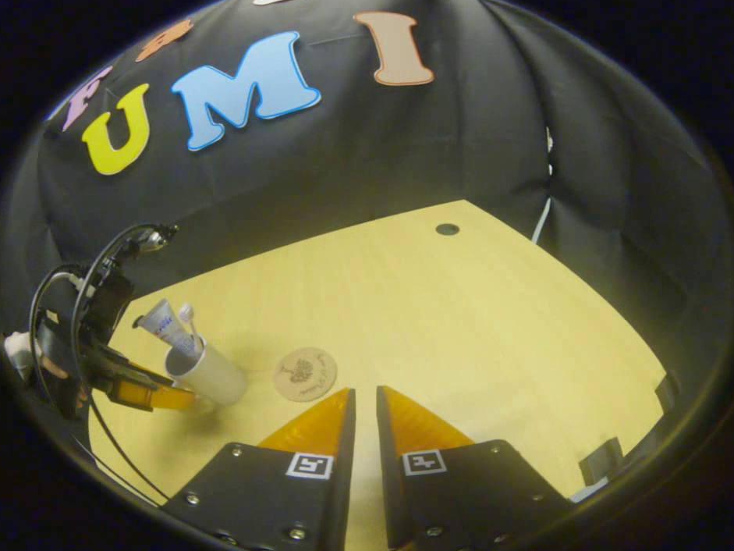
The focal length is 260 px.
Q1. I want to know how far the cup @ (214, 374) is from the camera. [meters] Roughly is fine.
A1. It's about 0.25 meters away.

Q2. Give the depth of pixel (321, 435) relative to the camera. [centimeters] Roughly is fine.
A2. Maybe 9 centimeters.

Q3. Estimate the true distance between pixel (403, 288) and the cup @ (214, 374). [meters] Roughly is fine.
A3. 0.32 meters

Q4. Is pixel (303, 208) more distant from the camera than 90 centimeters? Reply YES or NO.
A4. NO

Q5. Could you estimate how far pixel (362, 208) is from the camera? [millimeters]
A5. It's about 620 millimeters away.

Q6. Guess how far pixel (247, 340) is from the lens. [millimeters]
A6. Looks like 380 millimeters.

